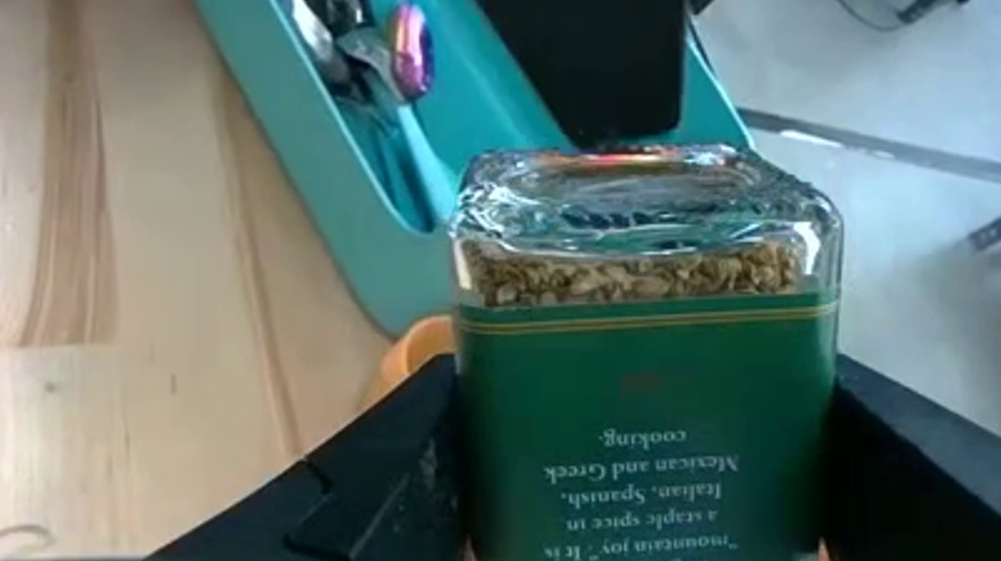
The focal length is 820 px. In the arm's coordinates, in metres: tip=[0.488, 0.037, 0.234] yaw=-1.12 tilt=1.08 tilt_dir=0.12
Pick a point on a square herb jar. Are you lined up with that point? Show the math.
Square herb jar: at (642, 442)
Going straight down, the gripper lands at: (653, 395)
Error right in the image ≈ -0.013 m
Error up in the image ≈ -0.015 m
Image right, in the arm's axes = (cos(yaw), sin(yaw)) = (cos(-1.12), sin(-1.12)) = (0.436, -0.900)
Image up, in the arm's axes = (-sin(yaw), cos(yaw)) = (0.900, 0.436)
Move = error right × image right + error up × image up = -0.013 × (0.436, -0.900) + (-0.015) × (0.900, 0.436) = (-0.019, 0.005) m
Goal = tip + move = (0.488, 0.037) + (-0.019, 0.005) = (0.469, 0.042) m
Length of the move = √((-0.019)² + 0.005²) = 0.01965 m
Lined up (within 0.02 m)? 0.01965 < 0.02, so yes
